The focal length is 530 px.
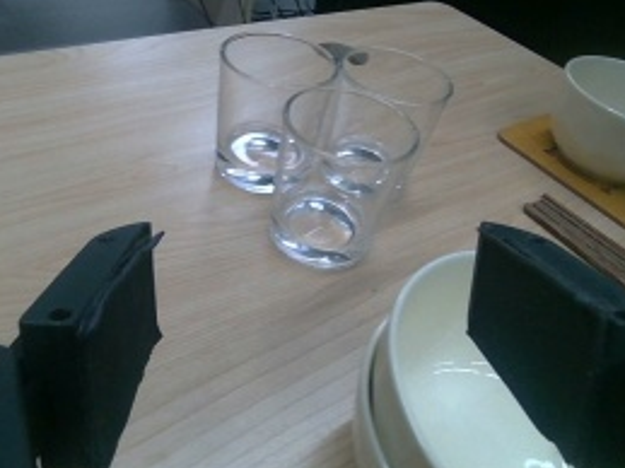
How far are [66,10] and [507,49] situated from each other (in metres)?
1.56

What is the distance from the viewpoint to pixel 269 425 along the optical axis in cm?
24.0

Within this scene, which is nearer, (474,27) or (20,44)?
(474,27)

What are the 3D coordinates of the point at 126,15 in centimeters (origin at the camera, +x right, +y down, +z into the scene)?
(-63.5, -74.6, 172.0)

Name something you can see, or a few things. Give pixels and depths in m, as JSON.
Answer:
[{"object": "stacked bowls", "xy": [459, 420], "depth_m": 0.226}]

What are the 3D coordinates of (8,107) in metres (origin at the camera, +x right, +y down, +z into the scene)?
(-0.222, -0.093, 0.360)

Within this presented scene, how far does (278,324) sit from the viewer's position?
28.2 centimetres

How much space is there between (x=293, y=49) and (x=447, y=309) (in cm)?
20.9

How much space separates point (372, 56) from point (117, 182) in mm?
189

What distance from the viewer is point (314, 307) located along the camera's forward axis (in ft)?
0.97

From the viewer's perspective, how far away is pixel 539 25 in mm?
1116

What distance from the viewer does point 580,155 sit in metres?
0.43

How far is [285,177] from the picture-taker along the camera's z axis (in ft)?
0.92

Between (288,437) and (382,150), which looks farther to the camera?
(382,150)

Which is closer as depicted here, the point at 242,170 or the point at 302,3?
the point at 242,170

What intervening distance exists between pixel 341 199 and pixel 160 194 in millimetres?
127

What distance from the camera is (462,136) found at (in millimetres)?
464

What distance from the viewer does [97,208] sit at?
31.1cm
